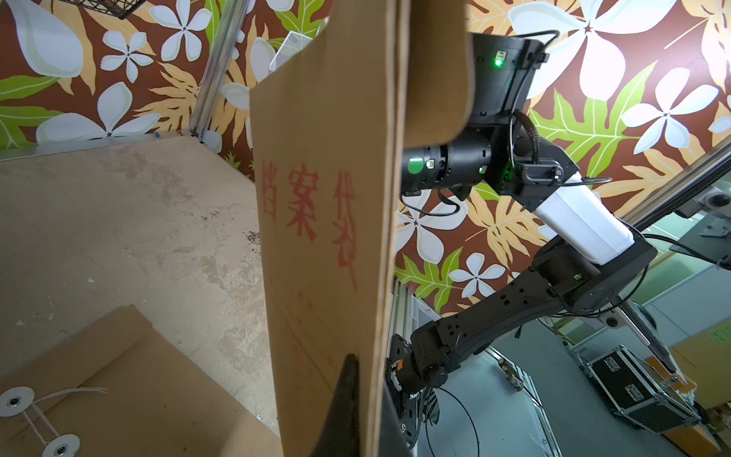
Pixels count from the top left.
Depth estimate for pixel (96, 404), please.
27.4 centimetres.
What's the depth to pixel (477, 293)?
76.2 centimetres.
How far from the camera would you say pixel (67, 355) is?
28.4 centimetres.
Which sits in front relative to the camera, pixel (139, 310) or pixel (493, 208)?
Pixel (139, 310).
How far does pixel (550, 270) lie from the point of view of this shot?
39.5 centimetres.
What's the z-distance of pixel (127, 66) from the camera?
49.7 centimetres.
